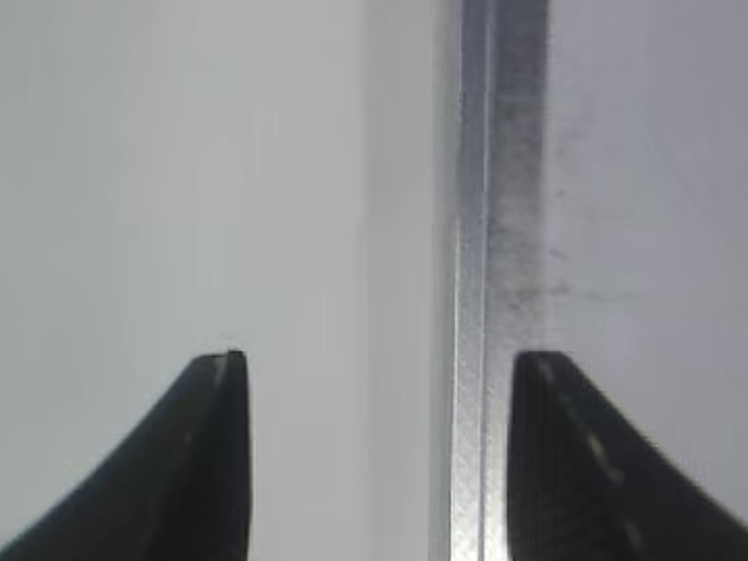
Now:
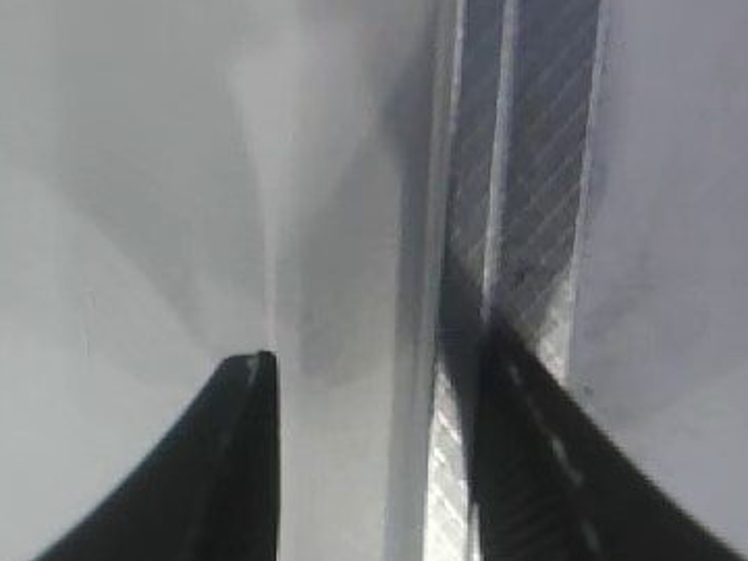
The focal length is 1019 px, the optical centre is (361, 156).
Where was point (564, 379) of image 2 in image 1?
[551, 180]
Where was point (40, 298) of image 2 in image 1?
[203, 135]
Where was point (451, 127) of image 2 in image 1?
[466, 6]
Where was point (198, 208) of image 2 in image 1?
[304, 71]
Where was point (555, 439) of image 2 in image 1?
on the gripper
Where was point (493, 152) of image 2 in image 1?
[494, 21]
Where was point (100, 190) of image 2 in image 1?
[242, 60]
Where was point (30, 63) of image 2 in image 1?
out of view
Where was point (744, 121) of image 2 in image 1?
out of view
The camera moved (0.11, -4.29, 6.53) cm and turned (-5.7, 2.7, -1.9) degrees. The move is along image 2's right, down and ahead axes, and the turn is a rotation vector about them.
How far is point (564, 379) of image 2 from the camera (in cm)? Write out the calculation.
Same point in image 1: (551, 180)
Lens distortion: small
With the camera's turn undone = (551, 180) rotated by (5.7, -2.7, 1.9) degrees = (503, 84)
Shift in y = 84 - 379 = -295 px
Pixels from centre = 84 - 156 = -72 px
Depth = (focal length * move down - pixels from centre * move ahead) / shift = (1019 * (-4.29) - (-72) * 6.53) / (-295) = (-4371.51 - (-470.16)) / (-295) = -3901.35 / (-295) = 13.2 cm
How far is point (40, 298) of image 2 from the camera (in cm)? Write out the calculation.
Same point in image 1: (203, 135)
Lens distortion: small
With the camera's turn undone = (203, 135) rotated by (5.7, -2.7, 1.9) degrees = (155, 26)
Shift in y = 26 - 298 = -272 px
Pixels from centre = 26 - 156 = -130 px
Depth = (focal length * move down - pixels from centre * move ahead) / shift = (1019 * (-4.29) - (-130) * 6.53) / (-272) = (-4371.51 - (-848.9)) / (-272) = -3522.61 / (-272) = 13.0 cm
